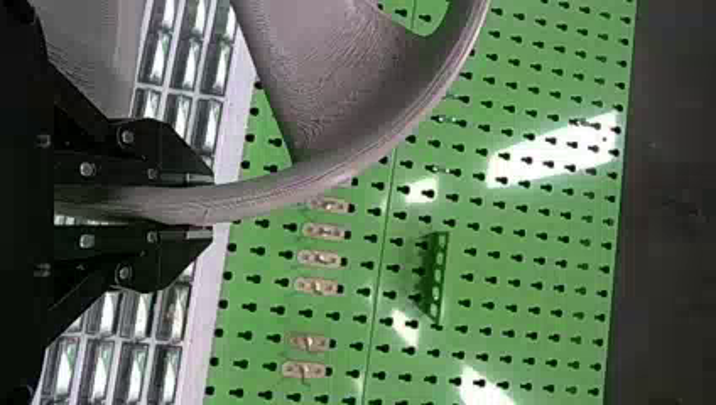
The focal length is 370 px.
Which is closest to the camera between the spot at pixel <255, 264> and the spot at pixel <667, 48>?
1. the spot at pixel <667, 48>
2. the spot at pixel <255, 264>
2
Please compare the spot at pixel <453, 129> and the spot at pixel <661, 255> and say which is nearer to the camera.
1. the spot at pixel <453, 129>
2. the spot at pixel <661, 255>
1
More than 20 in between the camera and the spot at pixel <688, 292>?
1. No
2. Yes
2
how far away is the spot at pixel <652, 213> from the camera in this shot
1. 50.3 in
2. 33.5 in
2
